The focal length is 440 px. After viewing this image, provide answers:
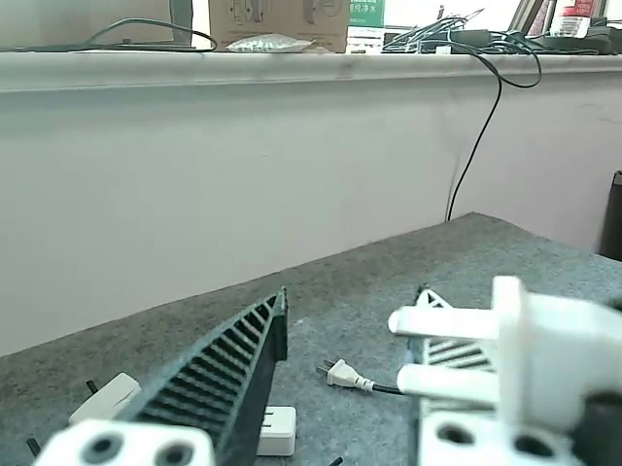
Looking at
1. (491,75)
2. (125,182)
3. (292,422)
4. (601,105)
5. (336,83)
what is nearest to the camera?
(292,422)

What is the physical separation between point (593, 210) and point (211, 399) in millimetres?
1138

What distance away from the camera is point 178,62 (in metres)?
0.426

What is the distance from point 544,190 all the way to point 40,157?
870 millimetres

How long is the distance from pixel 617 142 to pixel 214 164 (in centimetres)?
93.1

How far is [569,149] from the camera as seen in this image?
0.890 metres

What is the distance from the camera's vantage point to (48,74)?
373 millimetres

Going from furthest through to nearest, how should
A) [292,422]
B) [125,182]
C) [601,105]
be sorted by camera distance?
1. [601,105]
2. [125,182]
3. [292,422]

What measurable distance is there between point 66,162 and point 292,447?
333 millimetres

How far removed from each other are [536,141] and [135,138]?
0.717 metres

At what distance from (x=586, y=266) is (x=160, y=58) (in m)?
0.614

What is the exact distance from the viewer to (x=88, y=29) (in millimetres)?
505

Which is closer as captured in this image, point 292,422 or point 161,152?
point 292,422

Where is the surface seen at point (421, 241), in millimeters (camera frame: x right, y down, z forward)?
(191, 10, 767)

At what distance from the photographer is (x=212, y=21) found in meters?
0.520

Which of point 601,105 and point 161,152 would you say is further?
point 601,105

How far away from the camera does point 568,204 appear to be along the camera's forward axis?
95.0 cm

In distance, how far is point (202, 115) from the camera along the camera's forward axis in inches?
19.03

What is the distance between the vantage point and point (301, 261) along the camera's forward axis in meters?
0.634

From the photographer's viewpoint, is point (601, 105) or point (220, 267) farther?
point (601, 105)

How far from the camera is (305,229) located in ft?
2.017

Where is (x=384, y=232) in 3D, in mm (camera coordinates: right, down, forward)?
(117, -5, 710)

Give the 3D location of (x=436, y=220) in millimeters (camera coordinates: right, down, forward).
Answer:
(216, -26, 759)
